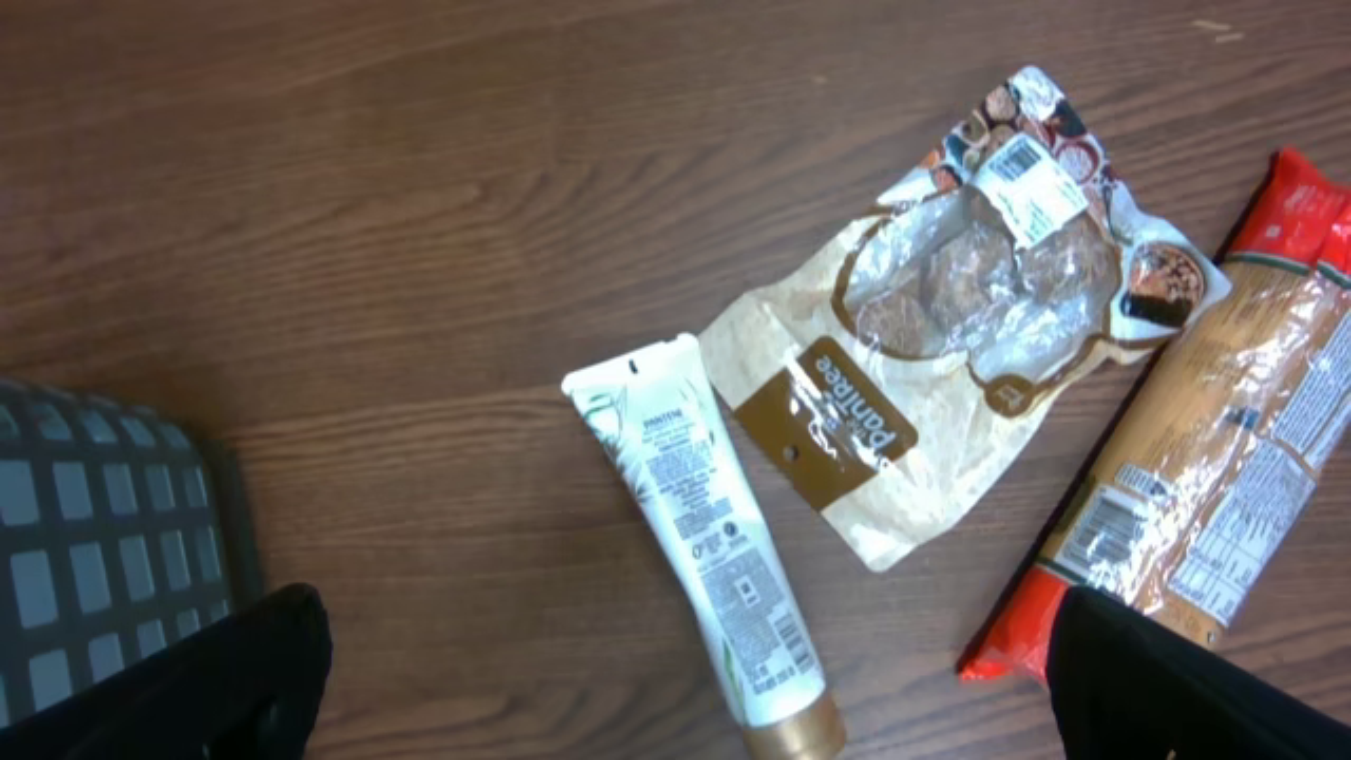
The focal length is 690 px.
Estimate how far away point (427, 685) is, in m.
0.370
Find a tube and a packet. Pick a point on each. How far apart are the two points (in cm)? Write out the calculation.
Tube: at (644, 402), depth ≈ 34.4 cm
Packet: at (893, 362), depth ≈ 33.4 cm
Offset in the image plane ≈ 12.3 cm
Depth offset = 34.4 − 33.4 = 1.0 cm
Total distance = √(offset in the image plane² + depth offset²) = √(12.3² + 1.0²) = 12.3 cm
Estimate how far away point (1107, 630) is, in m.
0.078
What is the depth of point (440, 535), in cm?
37.7
